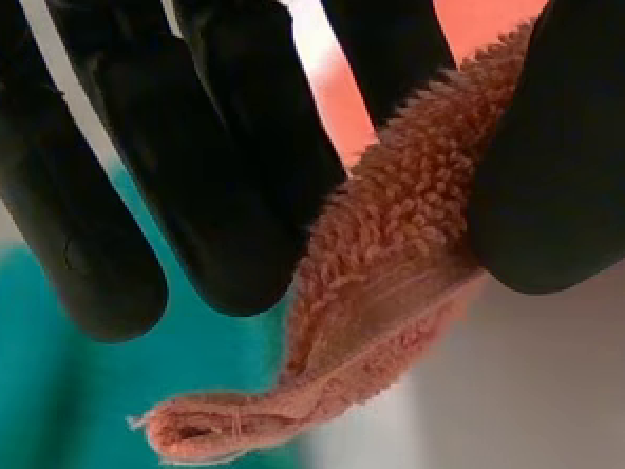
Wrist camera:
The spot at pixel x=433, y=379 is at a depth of 25 centimetres.
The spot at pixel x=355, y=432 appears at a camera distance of 26 centimetres.
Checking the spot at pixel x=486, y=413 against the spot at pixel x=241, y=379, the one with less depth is the spot at pixel x=486, y=413.
